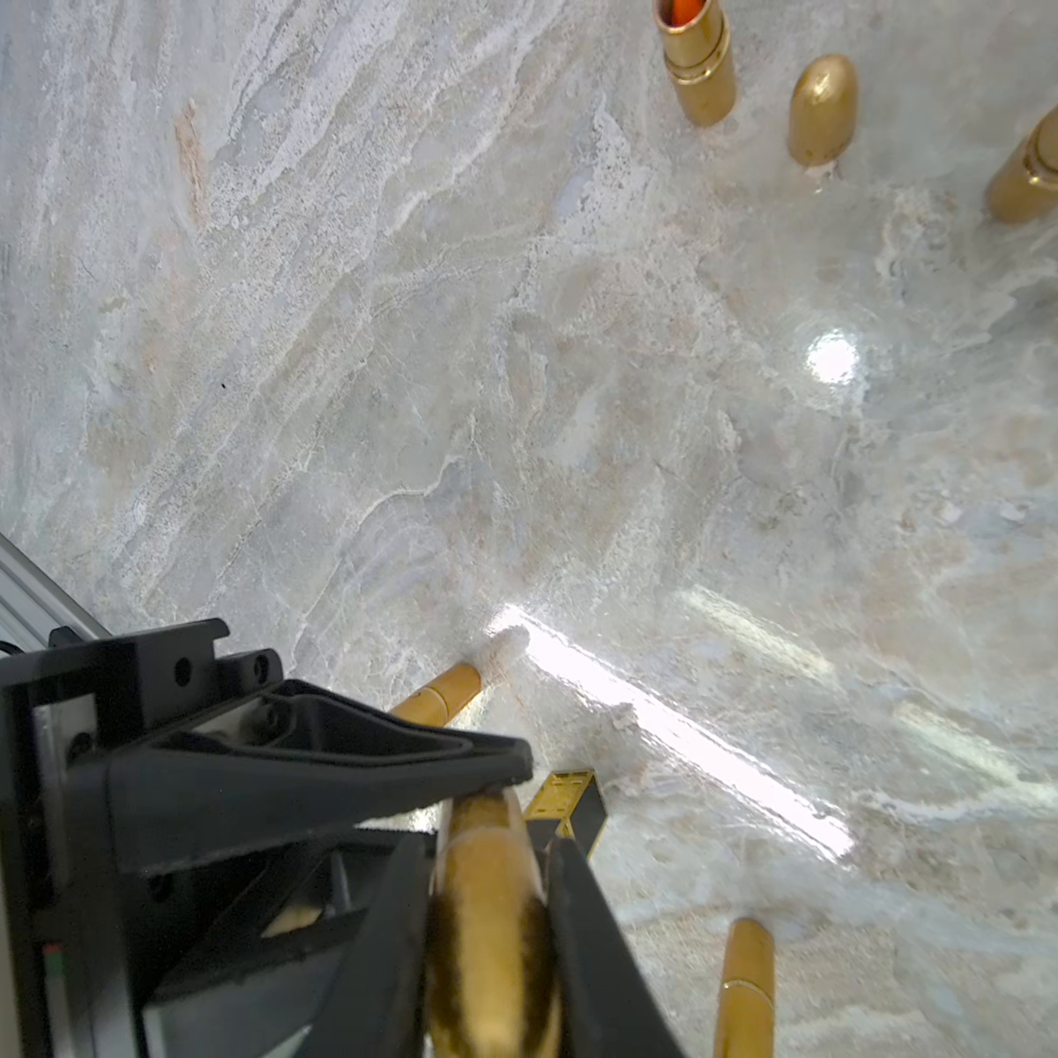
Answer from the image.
**the bullet-shaped gold cap at (825, 93) how wide
In cm, please.**
The bullet-shaped gold cap at (825, 93): about 2.1 cm.

